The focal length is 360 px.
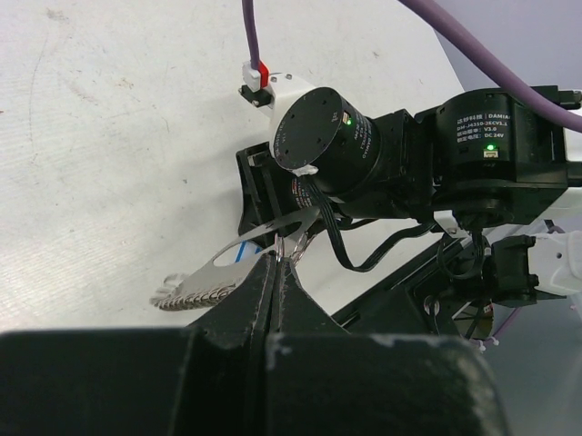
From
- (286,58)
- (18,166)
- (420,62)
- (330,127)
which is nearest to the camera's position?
(330,127)

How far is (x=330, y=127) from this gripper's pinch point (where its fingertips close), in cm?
9.4

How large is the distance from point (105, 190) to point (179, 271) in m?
0.112

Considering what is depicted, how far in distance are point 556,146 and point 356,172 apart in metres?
0.109

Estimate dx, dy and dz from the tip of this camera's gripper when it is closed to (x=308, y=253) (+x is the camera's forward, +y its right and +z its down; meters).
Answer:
(0.302, 0.030, 0.023)

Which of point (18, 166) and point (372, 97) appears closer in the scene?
point (18, 166)

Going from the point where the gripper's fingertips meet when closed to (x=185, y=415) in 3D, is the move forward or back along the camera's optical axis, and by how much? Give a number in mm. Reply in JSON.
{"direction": "back", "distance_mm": 114}

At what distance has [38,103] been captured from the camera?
35.6 centimetres

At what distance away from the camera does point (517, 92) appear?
0.160 m

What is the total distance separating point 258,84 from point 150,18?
235mm

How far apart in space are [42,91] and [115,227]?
0.157 metres

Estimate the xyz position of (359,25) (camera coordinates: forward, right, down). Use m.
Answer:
(0.590, 0.117, -0.327)

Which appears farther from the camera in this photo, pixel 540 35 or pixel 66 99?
pixel 540 35

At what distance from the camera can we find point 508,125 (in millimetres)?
200

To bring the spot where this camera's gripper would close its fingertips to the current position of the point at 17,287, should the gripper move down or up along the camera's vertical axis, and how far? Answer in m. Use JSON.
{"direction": "down", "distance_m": 0.041}

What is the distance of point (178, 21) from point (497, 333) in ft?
2.132

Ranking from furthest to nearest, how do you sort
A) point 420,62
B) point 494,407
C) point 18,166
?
point 420,62 > point 18,166 > point 494,407

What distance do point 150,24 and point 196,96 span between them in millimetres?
103

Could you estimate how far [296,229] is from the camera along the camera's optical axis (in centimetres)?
30.4

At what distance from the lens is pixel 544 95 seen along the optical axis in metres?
0.200

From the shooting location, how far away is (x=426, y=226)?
24.7 centimetres

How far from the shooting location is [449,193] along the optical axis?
212 mm

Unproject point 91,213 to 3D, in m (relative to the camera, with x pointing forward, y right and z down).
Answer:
(0.355, -0.198, -0.008)

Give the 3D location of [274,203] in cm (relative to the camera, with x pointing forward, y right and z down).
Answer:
(32.0, -1.3, -1.6)

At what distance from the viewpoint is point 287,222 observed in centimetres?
31.1

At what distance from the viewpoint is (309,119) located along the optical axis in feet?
0.717

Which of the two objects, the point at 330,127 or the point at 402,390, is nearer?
the point at 402,390
